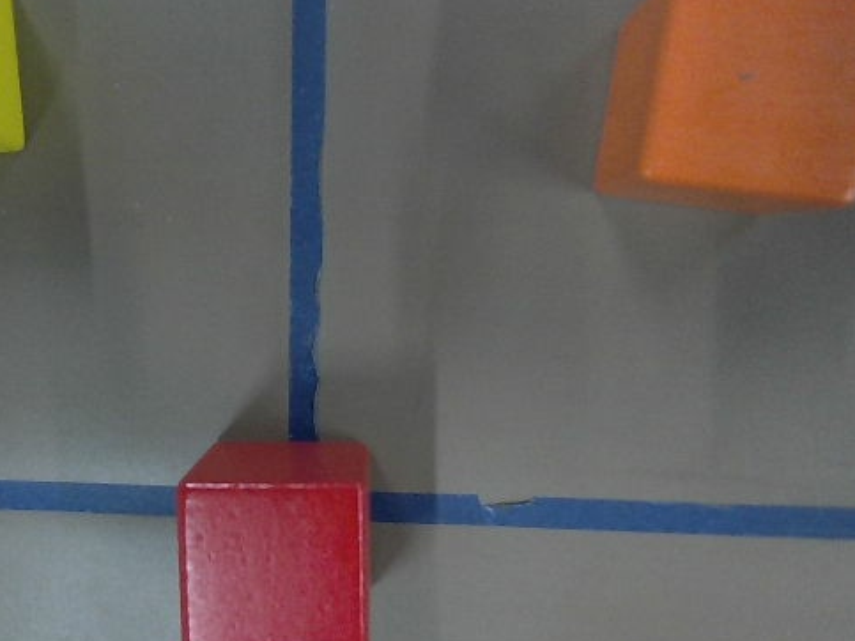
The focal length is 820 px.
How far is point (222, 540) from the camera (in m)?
0.212
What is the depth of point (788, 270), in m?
0.235
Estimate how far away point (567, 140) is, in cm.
23.4
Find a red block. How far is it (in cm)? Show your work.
Location: (273, 514)
Endpoints: (181, 553), (369, 553)
Apparent span = 369 - 181 = 188 px
Real span ≈ 4.9 cm
Distance = focal length * real span / apparent span = 820 * 4.9 / 188 = 21.4 cm
